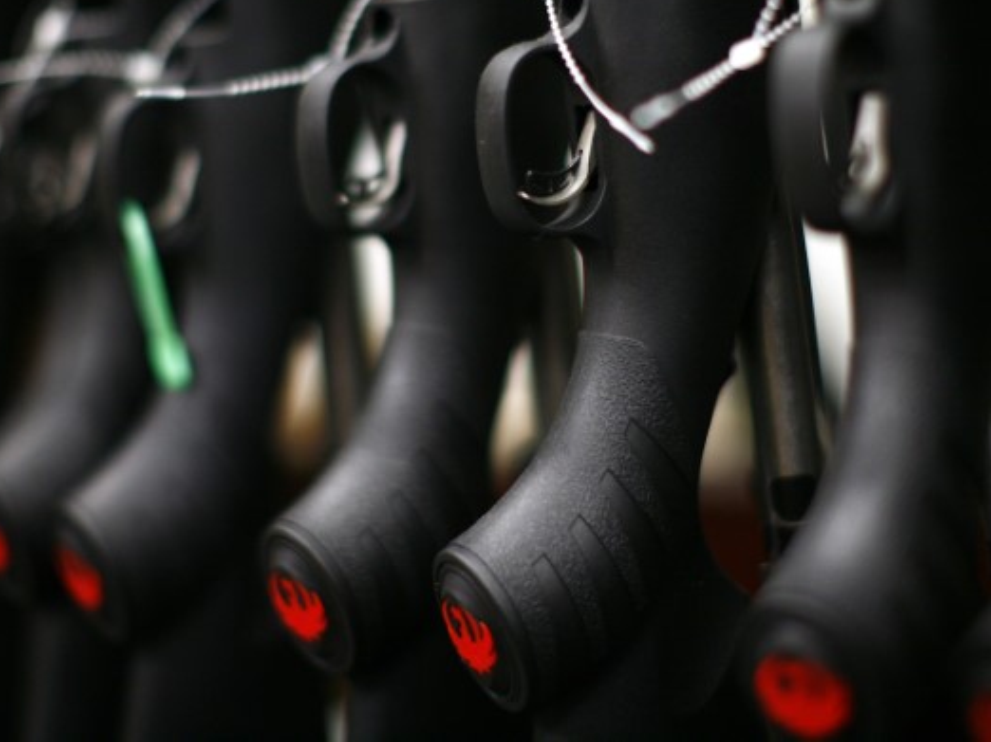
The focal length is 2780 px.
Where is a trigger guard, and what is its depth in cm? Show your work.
Pixel: (805, 124)
Edges: (804, 29), (811, 224)
Apparent span = √((811 − 804)² + (224 − 29)²) = 195 px
Real span ≈ 4.7 cm
Distance = focal length × real span / apparent span = 2780 × 4.7 / 195 = 67.0 cm
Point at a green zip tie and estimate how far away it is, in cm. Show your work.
Pixel: (154, 302)
Edges: (128, 198), (177, 389)
Apparent span = √((177 − 128)² + (389 − 198)²) = 197 px
Real span ≈ 6.4 cm
Distance = focal length × real span / apparent span = 2780 × 6.4 / 197 = 90.3 cm
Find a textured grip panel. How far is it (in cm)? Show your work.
Pixel: (576, 530)
Edges: (492, 693), (659, 371)
Apparent span = √((659 − 492)² + (693 − 371)²) = 363 px
Real span ≈ 9.6 cm
Distance = focal length × real span / apparent span = 2780 × 9.6 / 363 = 73.5 cm
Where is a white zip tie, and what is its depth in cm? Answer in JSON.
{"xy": [319, 59], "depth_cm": 87.9}
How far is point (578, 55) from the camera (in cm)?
73.8
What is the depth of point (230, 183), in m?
0.890
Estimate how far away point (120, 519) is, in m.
0.871
